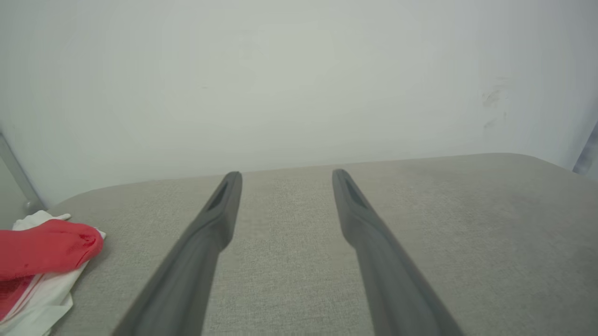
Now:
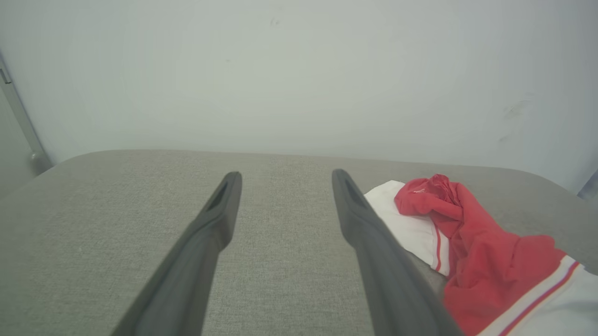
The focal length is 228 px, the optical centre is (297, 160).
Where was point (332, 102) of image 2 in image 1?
[314, 113]
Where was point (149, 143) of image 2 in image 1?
[140, 176]
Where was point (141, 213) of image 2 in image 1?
[130, 244]
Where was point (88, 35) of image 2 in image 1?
[71, 80]
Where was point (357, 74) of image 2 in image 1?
[333, 84]
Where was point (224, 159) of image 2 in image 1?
[211, 182]
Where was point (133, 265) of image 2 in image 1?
[123, 295]
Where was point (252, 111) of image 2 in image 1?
[237, 132]
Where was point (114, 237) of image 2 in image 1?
[105, 270]
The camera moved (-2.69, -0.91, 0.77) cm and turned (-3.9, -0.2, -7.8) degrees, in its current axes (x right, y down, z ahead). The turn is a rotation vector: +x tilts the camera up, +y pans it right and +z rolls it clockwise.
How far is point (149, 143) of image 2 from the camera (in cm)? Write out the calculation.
Same point in image 1: (140, 176)
Lens distortion: small
Corrected for the turn = (140, 176) rotated by (3.9, 0.2, 7.8) degrees = (141, 139)
Parallax in x = 141 - 149 = -8 px, too small to triangulate
Depth by eye ~ 64.1 cm
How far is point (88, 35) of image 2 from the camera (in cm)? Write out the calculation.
Same point in image 1: (71, 80)
Lens distortion: too large to triangulate
Depth by eye ~ 50.2 cm
